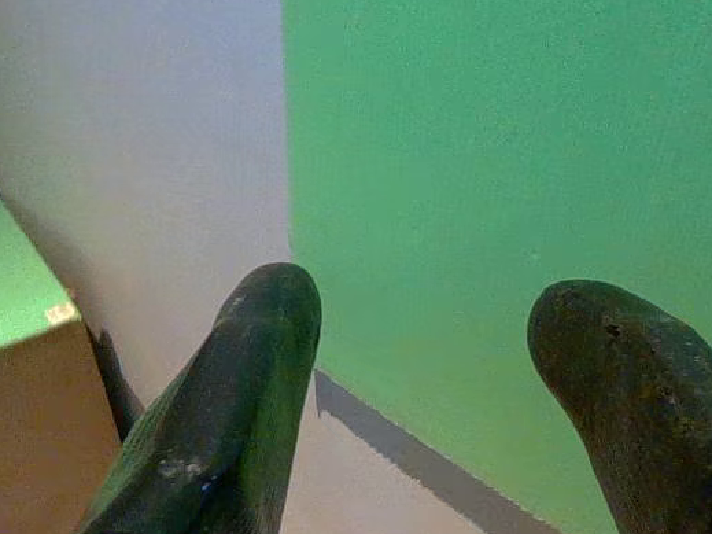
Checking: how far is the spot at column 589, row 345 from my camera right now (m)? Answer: 0.082 m
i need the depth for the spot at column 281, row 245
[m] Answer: 0.301 m
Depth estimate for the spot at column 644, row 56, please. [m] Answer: 0.141 m
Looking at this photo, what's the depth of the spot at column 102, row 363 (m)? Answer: 0.651 m
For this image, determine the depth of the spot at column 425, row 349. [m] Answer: 0.238 m
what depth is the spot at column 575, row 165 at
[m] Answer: 0.164 m
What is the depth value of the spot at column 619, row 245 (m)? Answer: 0.163 m
